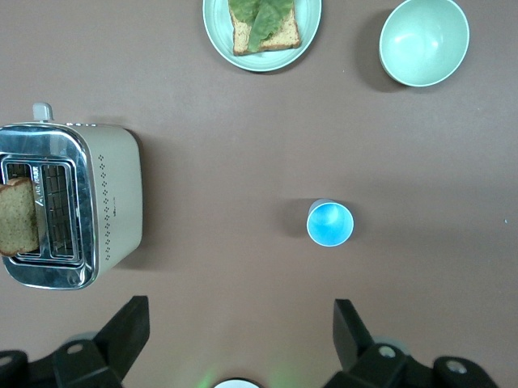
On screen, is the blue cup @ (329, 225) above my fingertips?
Yes.

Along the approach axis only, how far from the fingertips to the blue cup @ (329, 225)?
Looking down the gripper's axis, the fingertips are behind the blue cup @ (329, 225) by 419 mm.

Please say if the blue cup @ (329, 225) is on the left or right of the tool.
The blue cup @ (329, 225) is positioned to the gripper's right.

